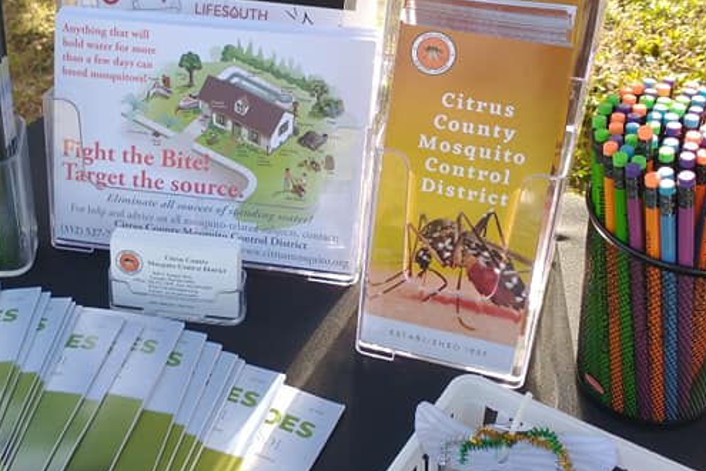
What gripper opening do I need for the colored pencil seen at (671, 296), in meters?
~0.007 m
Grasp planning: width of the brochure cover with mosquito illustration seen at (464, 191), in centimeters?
~10.9 cm
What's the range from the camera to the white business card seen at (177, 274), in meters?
~1.075 m
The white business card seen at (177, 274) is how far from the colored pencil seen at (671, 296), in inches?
~13.0 in
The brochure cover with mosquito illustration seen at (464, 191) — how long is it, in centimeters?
~21.5 cm
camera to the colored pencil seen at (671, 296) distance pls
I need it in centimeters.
~94.0 cm
